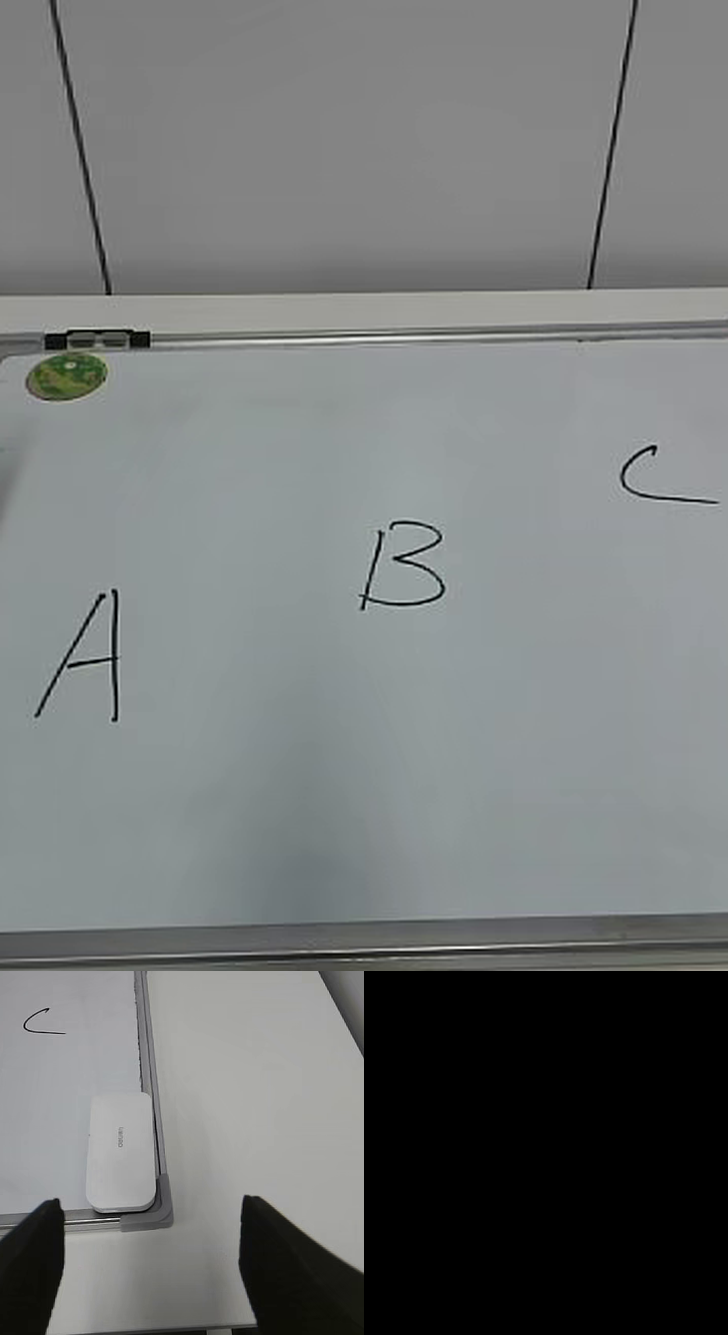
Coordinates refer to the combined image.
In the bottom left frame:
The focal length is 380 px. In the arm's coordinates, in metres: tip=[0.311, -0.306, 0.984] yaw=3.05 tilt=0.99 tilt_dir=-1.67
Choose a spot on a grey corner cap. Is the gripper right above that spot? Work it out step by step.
Grey corner cap: pixel (159, 1208)
Spot straight below the gripper: (144, 1319)
Error right in the picture: about 0.013 m
Error up in the picture: about 0.085 m
Picture right, in the arm's axes = (cos(yaw), sin(yaw)) = (cos(3.05), sin(3.05)) = (-0.996, 0.091)
Picture up, in the arm's axes = (-sin(yaw), cos(yaw)) = (-0.091, -0.996)
Move = error right * picture right + error up * picture up = 0.013 * (-0.996, 0.091) + 0.085 * (-0.091, -0.996) = (-0.021, -0.083) m
Target = tip + move = (0.311, -0.306) + (-0.021, -0.083) = (0.290, -0.389) m
Length of the move = sqrt((-0.021)^2 + (-0.083)^2) = 0.086 m
Lined up (within 0.02 m)? 0.086 >= 0.02, so no
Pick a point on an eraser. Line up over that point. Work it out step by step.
Eraser: pixel (120, 1152)
Spot straight below the gripper: (144, 1319)
Error right in the picture: about -0.022 m
Error up in the picture: about 0.141 m
Picture right, in the arm's axes = (cos(yaw), sin(yaw)) = (cos(3.05), sin(3.05)) = (-0.996, 0.091)
Picture up, in the arm's axes = (-sin(yaw), cos(yaw)) = (-0.091, -0.996)
Move = error right * picture right + error up * picture up = -0.022 * (-0.996, 0.091) + 0.141 * (-0.091, -0.996) = (0.009, -0.142) m
Target = tip + move = (0.311, -0.306) + (0.009, -0.142) = (0.320, -0.448) m
Length of the move = sqrt(0.009^2 + (-0.142)^2) = 0.142 m
Lined up before the move (within 0.02 m)? 0.142 >= 0.02, so no
